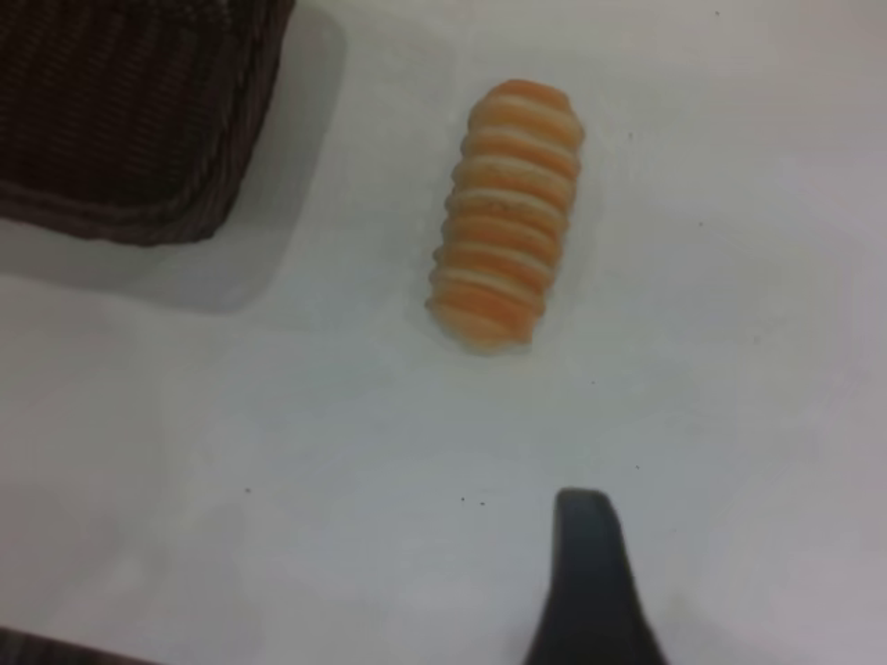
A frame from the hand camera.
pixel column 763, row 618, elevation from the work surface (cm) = 0.0
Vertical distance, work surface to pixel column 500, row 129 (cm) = 4.1
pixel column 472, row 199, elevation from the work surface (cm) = 3.9
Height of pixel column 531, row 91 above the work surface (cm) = 3.7
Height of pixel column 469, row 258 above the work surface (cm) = 4.1
